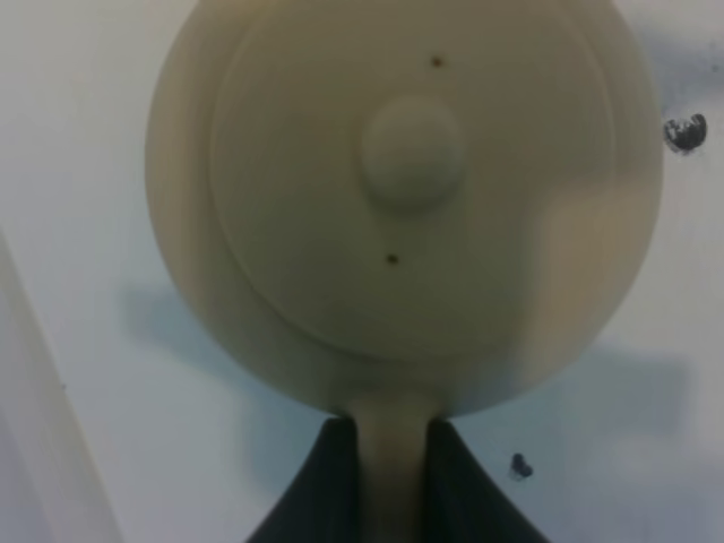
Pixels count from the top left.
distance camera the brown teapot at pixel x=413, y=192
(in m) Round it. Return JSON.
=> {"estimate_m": 0.10}
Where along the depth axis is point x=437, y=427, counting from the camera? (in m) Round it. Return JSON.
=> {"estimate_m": 0.12}
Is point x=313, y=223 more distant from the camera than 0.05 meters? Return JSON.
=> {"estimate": true}
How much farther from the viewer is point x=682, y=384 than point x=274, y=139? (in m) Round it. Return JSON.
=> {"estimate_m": 0.10}
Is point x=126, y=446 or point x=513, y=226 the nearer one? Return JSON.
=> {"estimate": "point x=513, y=226"}
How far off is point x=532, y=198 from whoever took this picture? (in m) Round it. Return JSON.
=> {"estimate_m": 0.10}
